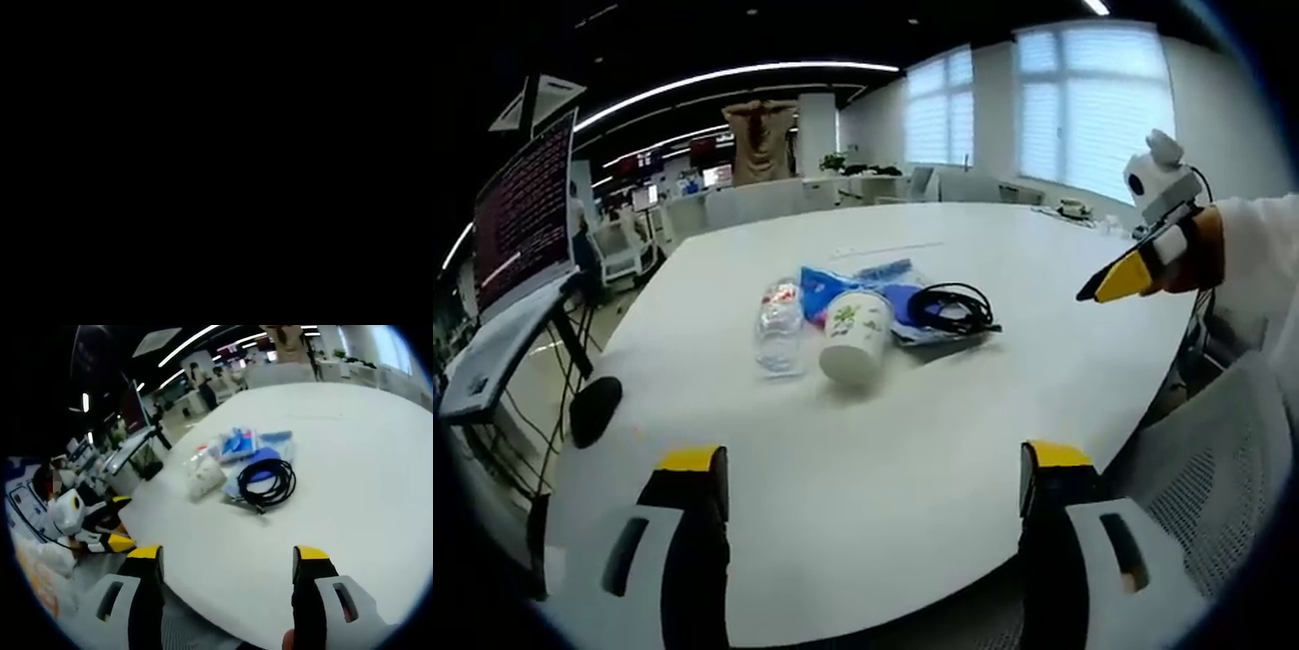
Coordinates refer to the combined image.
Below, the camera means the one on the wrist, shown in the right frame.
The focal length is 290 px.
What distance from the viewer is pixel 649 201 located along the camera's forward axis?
2.44m

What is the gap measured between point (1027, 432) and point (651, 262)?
9.211ft

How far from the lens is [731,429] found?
8.75 inches

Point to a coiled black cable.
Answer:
[952,309]

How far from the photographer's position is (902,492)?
178mm

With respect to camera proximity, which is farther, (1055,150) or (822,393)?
(1055,150)

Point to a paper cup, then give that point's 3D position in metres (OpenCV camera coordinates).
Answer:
(852, 339), at (-0.018, 0.014, 0.251)

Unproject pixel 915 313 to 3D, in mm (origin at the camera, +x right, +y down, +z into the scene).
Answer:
(50, -11, 345)

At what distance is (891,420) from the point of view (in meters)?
0.24

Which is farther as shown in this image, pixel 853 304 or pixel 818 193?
pixel 818 193

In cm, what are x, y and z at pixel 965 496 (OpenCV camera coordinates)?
(6.6, 12.4, 17.1)

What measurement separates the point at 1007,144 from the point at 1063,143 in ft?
2.36

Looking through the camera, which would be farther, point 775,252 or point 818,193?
point 818,193

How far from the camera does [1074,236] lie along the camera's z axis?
0.88 m

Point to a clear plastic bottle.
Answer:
(775, 325)

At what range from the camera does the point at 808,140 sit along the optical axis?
504.6 cm

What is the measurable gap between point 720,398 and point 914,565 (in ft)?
0.76

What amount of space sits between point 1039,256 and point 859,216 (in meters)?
0.63

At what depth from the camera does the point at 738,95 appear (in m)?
3.71

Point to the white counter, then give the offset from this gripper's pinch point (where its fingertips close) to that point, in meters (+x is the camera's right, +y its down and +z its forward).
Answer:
(880, 447), offset (0.008, 0.049, 0.089)

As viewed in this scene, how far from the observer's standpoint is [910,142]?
12.812 feet

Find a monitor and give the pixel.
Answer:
[525,217]
